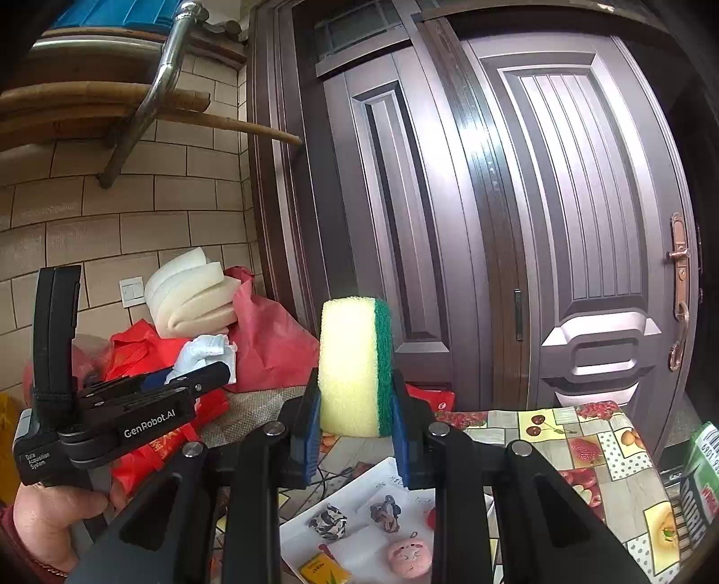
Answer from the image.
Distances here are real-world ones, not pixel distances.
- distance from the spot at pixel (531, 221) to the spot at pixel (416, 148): 46 centimeters
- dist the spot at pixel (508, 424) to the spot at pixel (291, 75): 140 centimeters
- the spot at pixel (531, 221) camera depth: 72 centimeters
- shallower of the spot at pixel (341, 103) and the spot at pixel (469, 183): The spot at pixel (469, 183)
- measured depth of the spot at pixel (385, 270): 99 centimeters
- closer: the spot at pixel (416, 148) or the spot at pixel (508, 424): The spot at pixel (508, 424)
